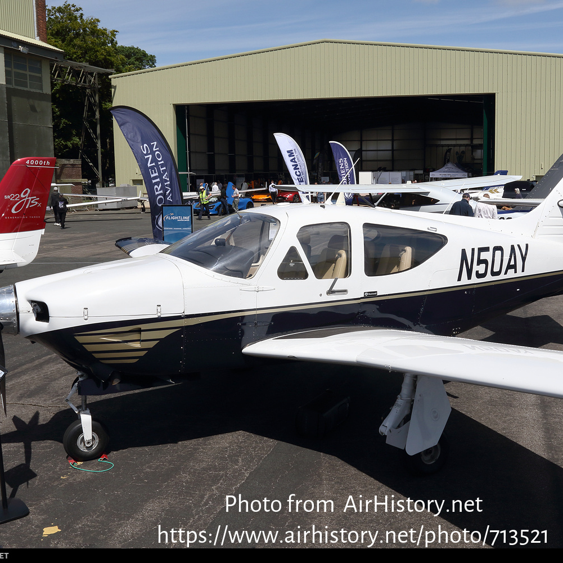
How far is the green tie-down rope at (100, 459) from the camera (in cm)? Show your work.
Opposite edges: (70, 465), (113, 463)
Physical size ≈ 36.7 cm
Apparent size = √((113 − 70)² + (465 − 463)²) = 43 px
Focal length ≈ 590 px
Depth = focal length × physical size ÷ apparent size = 590 × 36.7 ÷ 43 = 503.6 cm
